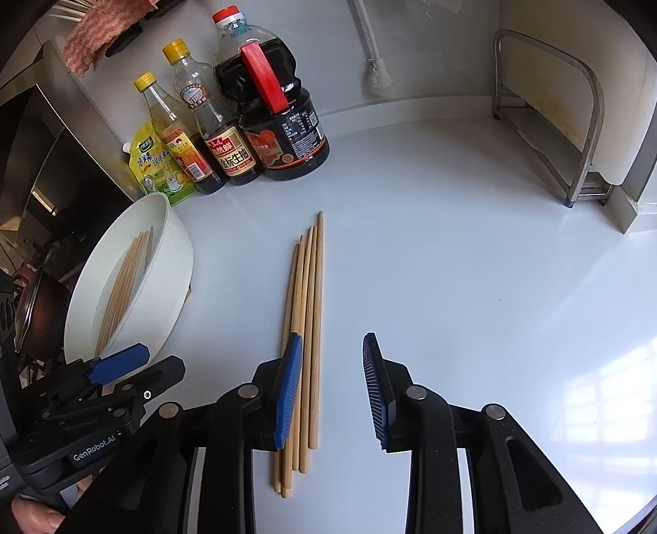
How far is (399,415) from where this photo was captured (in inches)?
2.77

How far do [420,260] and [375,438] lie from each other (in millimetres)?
157

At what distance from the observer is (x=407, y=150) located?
322 mm

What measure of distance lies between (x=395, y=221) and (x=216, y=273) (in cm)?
21.5

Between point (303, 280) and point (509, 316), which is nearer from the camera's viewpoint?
point (509, 316)

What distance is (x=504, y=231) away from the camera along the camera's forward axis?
0.715 ft

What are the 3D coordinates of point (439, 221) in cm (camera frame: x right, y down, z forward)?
(11.2, -4.7, 24.7)

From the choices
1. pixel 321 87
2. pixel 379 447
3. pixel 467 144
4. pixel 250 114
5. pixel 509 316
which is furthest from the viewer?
pixel 321 87

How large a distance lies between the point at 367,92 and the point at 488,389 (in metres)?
0.408

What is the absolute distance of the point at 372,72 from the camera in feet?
0.974

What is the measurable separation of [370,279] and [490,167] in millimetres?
217

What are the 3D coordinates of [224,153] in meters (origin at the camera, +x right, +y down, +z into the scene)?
(-0.151, -0.167, 0.337)

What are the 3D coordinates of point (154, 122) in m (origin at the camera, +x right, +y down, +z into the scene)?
(-0.266, -0.226, 0.293)

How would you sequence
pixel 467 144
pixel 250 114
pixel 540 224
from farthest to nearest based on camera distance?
1. pixel 467 144
2. pixel 250 114
3. pixel 540 224

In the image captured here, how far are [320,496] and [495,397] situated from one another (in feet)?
0.502

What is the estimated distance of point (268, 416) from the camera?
6.9cm

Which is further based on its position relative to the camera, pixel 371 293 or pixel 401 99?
pixel 401 99

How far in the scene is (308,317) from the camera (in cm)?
22.8

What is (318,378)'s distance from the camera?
197 millimetres

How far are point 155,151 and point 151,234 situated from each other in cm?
16.9

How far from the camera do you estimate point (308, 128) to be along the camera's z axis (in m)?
0.306

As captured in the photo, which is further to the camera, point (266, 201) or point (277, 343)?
point (266, 201)

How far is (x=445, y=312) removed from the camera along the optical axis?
0.649 ft
